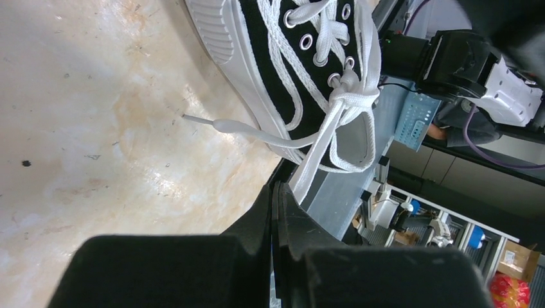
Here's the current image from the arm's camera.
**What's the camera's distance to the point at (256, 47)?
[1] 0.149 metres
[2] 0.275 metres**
[1] 0.149 metres

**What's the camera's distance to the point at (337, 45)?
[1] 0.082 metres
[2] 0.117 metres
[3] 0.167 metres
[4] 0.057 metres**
[3] 0.167 metres

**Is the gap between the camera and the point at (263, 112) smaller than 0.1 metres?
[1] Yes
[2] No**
[2] No

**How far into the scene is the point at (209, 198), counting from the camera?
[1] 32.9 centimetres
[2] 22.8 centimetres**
[2] 22.8 centimetres

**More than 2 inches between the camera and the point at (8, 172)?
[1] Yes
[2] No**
[1] Yes

